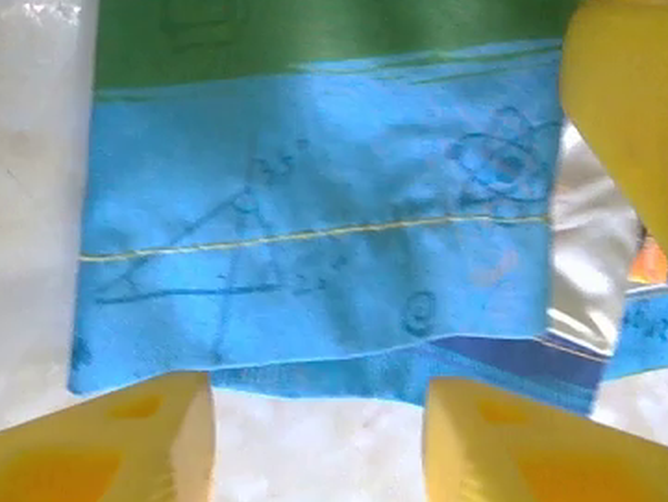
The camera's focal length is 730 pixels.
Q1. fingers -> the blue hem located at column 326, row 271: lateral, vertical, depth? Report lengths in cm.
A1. 0.1 centimeters right, 0.6 centimeters up, 2.3 centimeters forward

